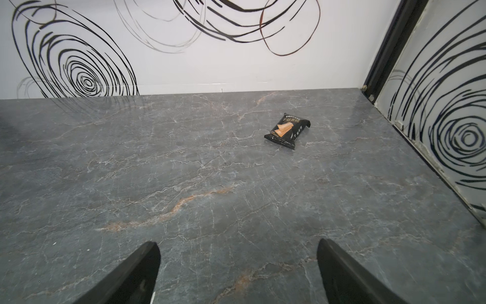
Q1. Is the separation between the black snack packet at column 286, row 130 and the tool tip below 130 mm?
A1. Nope

